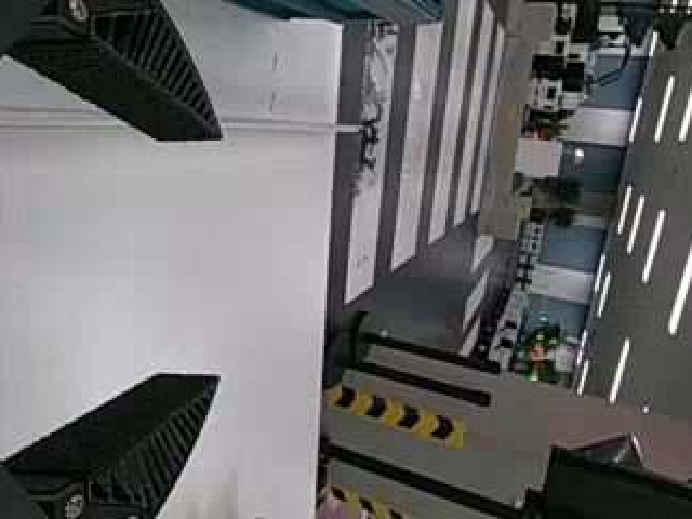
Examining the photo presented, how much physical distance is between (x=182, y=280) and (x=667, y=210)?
8.408 meters

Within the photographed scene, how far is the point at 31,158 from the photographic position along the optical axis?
0.917ft

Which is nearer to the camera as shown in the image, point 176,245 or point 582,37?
point 176,245

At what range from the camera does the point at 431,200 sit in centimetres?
390.5

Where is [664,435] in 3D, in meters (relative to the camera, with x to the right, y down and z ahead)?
(1.763, 0.978, 2.439)

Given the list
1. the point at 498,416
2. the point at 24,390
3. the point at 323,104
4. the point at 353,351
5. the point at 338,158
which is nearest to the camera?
the point at 24,390

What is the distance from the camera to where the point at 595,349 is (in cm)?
1082.4

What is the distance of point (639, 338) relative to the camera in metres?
7.119

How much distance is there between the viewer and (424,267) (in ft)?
13.823

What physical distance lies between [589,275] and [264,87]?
14.625m

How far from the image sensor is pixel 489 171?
6269 millimetres

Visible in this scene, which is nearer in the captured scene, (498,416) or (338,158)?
(338,158)

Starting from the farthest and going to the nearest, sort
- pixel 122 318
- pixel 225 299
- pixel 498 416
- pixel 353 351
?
pixel 353 351 > pixel 498 416 > pixel 225 299 > pixel 122 318

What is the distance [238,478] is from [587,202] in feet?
47.375

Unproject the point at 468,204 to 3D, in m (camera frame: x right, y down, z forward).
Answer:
(1.462, -0.659, 5.499)

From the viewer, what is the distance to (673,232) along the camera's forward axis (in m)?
6.362

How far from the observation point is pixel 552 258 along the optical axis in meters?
13.588

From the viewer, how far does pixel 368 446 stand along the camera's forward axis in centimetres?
260.8

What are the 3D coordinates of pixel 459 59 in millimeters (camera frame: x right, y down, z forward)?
(962, -1694, 3878)

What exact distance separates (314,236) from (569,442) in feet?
7.685

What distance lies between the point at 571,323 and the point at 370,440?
12739 mm

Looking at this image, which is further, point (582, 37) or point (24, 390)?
point (582, 37)

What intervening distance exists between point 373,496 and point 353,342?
87.7cm
